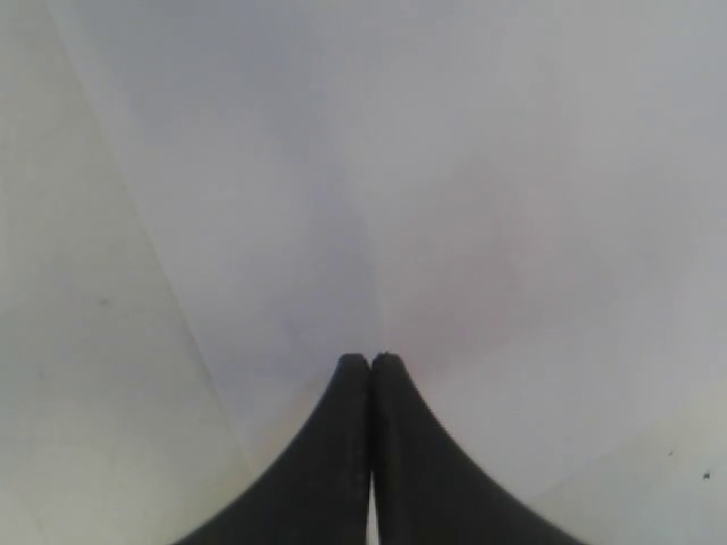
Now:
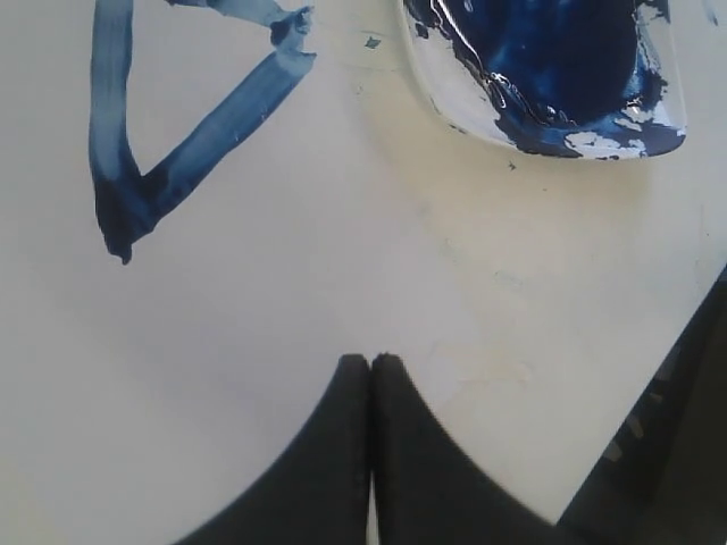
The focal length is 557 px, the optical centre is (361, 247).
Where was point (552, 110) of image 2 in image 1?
out of view
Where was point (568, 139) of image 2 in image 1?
out of view
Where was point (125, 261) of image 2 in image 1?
out of view
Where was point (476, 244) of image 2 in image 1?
out of view
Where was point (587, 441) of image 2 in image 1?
out of view
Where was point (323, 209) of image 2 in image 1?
out of view
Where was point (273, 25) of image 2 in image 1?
out of view
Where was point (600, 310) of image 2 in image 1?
out of view
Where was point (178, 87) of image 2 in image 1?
out of view
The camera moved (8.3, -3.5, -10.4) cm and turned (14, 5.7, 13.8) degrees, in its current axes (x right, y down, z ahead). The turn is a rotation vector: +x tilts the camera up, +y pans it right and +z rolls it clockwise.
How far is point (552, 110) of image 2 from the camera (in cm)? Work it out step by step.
Same point in image 1: out of view, so can't triangulate
Depth ~ 34.4 cm
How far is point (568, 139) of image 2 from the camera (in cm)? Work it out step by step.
Same point in image 1: out of view, so can't triangulate
Depth ~ 34.4 cm
